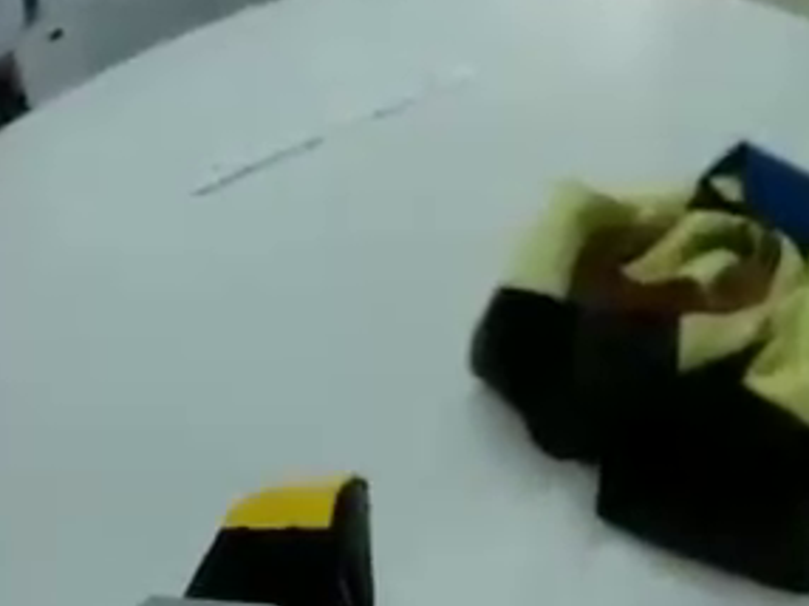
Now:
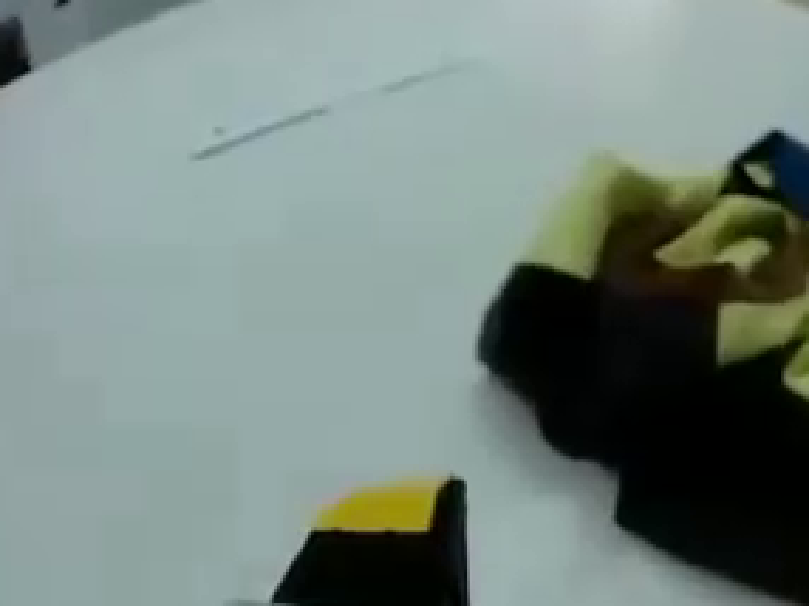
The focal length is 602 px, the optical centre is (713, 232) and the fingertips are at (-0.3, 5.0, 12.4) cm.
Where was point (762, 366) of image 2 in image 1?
[722, 371]
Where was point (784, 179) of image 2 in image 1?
[752, 190]
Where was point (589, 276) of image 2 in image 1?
[563, 295]
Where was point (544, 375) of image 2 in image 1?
[528, 385]
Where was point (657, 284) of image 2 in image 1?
[624, 299]
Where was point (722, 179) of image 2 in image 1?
[690, 194]
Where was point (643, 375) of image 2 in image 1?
[609, 384]
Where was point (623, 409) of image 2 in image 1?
[600, 414]
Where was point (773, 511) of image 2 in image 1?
[739, 502]
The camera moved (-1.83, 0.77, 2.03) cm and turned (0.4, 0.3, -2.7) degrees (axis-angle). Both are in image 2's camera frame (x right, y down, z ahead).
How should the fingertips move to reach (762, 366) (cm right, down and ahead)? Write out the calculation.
Match in image 1: (722, 371)
Lens distortion: small
Corrected for the turn = (722, 371) rotated by (-0.4, -0.3, 2.7) degrees = (712, 376)
Parallax in x = 712 - 762 = -50 px
Pixels from centre = 712 - 713 = -1 px
Depth = (focal length * move right - pixels from centre * move ahead) / parallax = (602 * (-1.83) - (-1) * 2.03) / (-50) = (-1101.66 - (-2.03)) / (-50) = -1099.63 / (-50) = 22.0 cm
Right of the camera = (x - centre x) * depth / focal length = (762 - 713) * 22.0 / 602 = 1.8 cm
Down from the camera = (y - centre y) * depth / focal length = (366 - 232) * 22.0 / 602 = 4.9 cm
Offset = (right, down, depth) - fingertips = (1.8, 4.9, 22.0) - (-0.3, 5.0, 12.4) = (2.1, -0.1, 9.6) cm
Between the fingers? no
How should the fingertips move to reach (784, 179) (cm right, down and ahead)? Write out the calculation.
Match in image 1: (752, 190)
Lens distortion: small
Corrected for the turn = (752, 190) rotated by (-0.4, -0.3, 2.7) degrees = (751, 196)
Parallax in x = 751 - 784 = -33 px
Pixels from centre = 751 - 713 = 38 px
Depth = (focal length * move right - pixels from centre * move ahead) / parallax = (602 * (-1.83) - 38 * 2.03) / (-33) = (-1101.66 - 77.14) / (-33) = -1178.8 / (-33) = 35.7 cm
Right of the camera = (x - centre x) * depth / focal length = (784 - 713) * 35.7 / 602 = 4.2 cm
Down from the camera = (y - centre y) * depth / focal length = (179 - 232) * 35.7 / 602 = -3.1 cm
Offset = (right, down, depth) - fingertips = (4.2, -3.1, 35.7) - (-0.3, 5.0, 12.4) = (4.5, -8.1, 23.3) cm
Between the fingers? no
